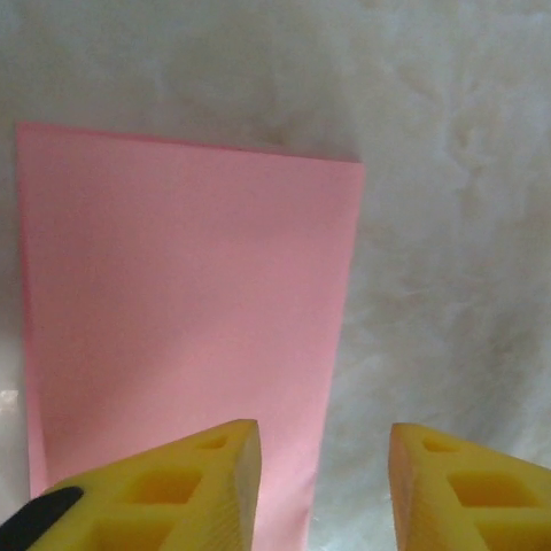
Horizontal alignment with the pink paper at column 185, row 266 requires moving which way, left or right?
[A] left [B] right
A
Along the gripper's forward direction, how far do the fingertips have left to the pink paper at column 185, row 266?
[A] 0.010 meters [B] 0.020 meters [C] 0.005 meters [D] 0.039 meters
D
